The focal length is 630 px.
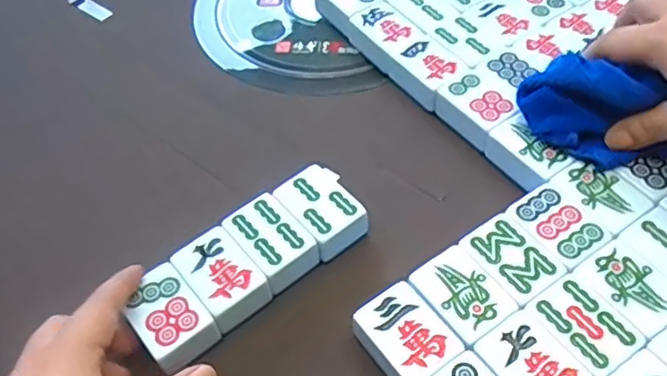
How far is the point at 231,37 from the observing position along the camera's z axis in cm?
53.5

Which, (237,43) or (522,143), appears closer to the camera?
(522,143)

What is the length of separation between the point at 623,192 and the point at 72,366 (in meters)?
0.32

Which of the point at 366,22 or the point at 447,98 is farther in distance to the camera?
the point at 366,22

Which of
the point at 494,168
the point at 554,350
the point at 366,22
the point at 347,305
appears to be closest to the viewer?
the point at 554,350

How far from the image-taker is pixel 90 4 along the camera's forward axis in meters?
0.58

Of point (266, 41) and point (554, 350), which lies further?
point (266, 41)

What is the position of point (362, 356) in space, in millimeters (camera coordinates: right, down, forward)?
(16, 95, 353)

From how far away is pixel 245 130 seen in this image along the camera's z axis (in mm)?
473

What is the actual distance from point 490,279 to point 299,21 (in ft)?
0.97

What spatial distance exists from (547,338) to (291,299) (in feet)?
0.49

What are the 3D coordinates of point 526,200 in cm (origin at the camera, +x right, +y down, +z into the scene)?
(11.8, 0.8, 38.3)

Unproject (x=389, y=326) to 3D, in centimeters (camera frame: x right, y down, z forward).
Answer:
(3.0, 7.5, 33.8)

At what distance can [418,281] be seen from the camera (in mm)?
353

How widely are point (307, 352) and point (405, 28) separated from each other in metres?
0.26

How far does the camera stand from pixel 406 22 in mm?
495

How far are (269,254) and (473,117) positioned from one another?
6.69 inches

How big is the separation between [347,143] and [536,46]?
158mm

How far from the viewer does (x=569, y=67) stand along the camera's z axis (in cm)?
38.0

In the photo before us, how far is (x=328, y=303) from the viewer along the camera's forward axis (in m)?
0.38

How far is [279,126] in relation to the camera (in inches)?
18.66

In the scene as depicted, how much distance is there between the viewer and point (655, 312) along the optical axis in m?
0.33

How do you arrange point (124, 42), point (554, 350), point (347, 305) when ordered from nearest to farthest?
1. point (554, 350)
2. point (347, 305)
3. point (124, 42)
